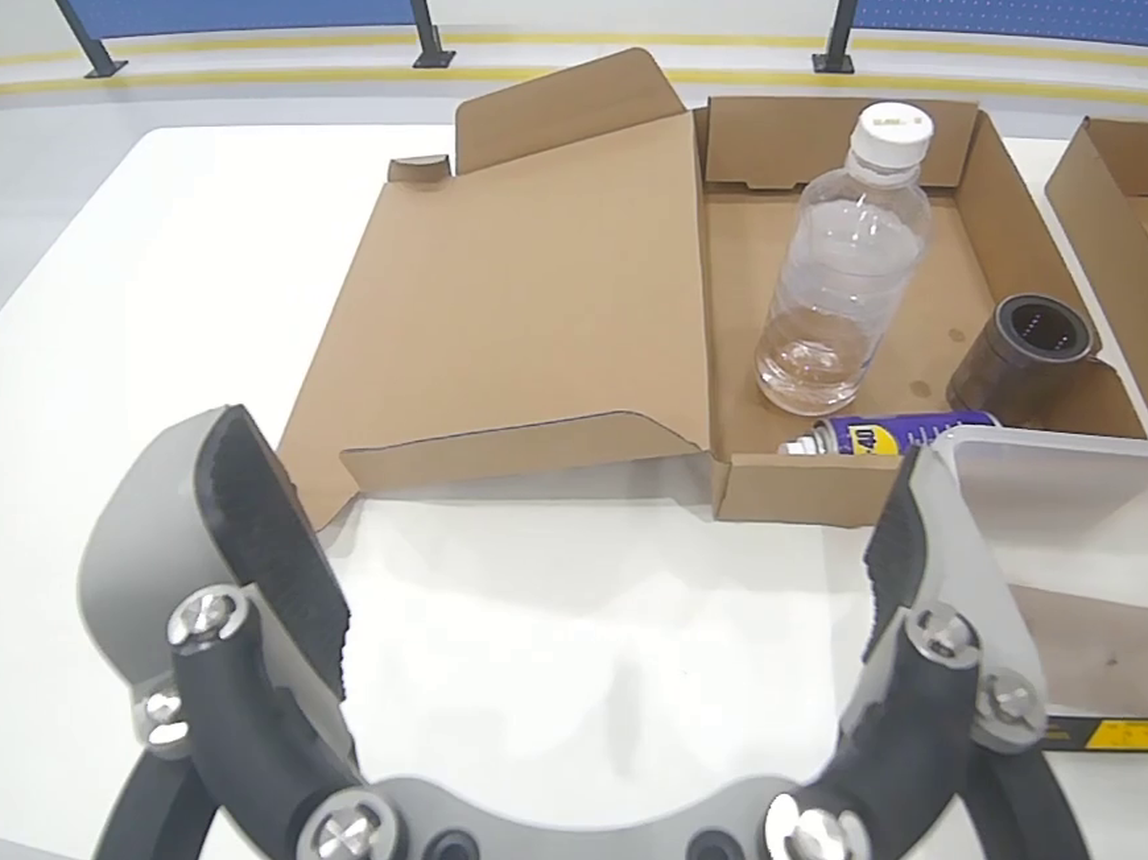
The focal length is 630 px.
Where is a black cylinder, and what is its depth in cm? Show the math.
Position in the image: (1025, 356)
Edge pixels: (979, 335), (1064, 390)
Span in the image = √((1064 - 979)² + (390 - 335)²) = 101 px
Real span ≈ 5.2 cm
Depth = focal length · real span / span in the image = 630 · 5.2 / 101 = 32.4 cm
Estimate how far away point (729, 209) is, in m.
0.51
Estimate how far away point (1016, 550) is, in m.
0.34
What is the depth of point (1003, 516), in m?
0.32
